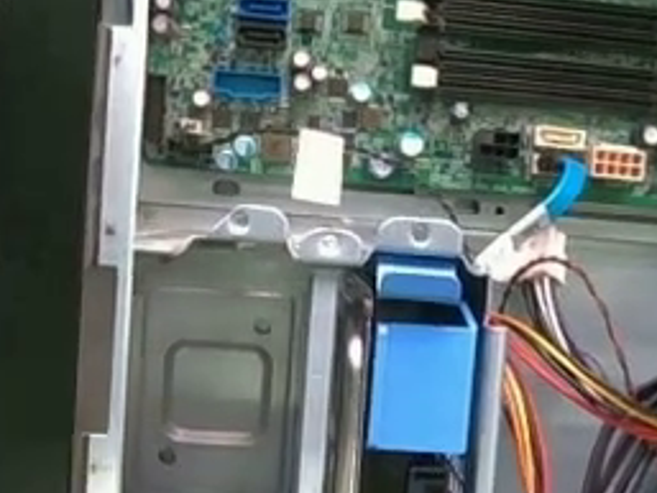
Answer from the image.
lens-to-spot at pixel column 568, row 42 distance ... 35 centimetres
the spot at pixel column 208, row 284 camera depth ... 36 centimetres
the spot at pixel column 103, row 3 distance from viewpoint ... 19 centimetres
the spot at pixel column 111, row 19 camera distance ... 19 centimetres
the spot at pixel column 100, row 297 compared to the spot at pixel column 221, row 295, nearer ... the spot at pixel column 100, row 297
